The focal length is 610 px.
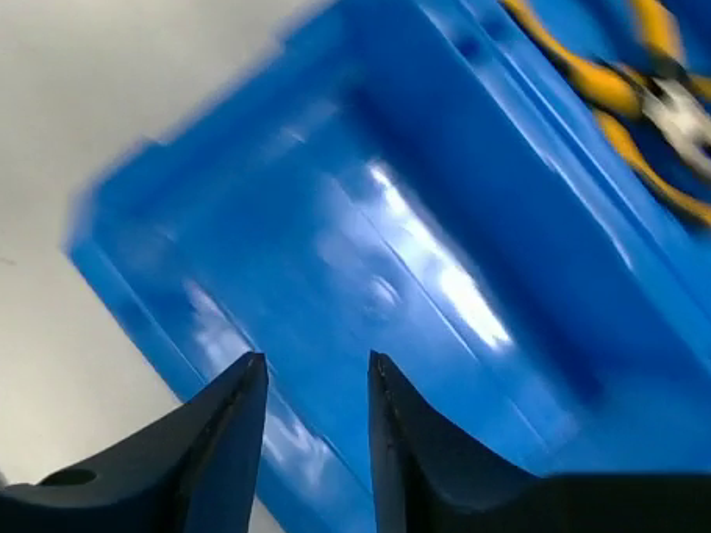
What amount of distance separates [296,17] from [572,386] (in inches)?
9.10

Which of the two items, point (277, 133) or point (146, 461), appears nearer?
point (146, 461)

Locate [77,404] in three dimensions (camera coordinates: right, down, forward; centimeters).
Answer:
(-14.1, 7.0, 30.3)

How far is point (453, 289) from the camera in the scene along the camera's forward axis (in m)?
0.304

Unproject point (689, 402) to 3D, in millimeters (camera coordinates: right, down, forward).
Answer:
(123, 50, 223)

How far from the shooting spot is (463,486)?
0.234 feet

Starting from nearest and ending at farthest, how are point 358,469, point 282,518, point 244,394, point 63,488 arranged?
point 63,488, point 244,394, point 282,518, point 358,469

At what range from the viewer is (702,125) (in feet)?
0.930

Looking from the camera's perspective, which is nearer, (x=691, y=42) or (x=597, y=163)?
(x=597, y=163)

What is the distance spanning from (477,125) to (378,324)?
0.116 metres

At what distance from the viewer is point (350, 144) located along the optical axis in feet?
1.016

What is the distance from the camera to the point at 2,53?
316 mm

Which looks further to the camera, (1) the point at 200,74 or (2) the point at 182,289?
(1) the point at 200,74

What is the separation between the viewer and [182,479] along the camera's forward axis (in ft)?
0.243

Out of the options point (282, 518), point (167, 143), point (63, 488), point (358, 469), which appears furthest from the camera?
point (358, 469)

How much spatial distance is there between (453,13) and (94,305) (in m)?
0.219

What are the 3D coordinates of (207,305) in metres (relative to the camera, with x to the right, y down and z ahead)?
(-0.073, 0.019, 0.298)

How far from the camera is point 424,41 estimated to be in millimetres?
216

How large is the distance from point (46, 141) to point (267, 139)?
118 mm

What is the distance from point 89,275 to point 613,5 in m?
0.280

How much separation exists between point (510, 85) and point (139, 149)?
5.93 inches

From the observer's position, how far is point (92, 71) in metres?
0.315

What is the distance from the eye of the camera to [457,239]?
12.04 inches
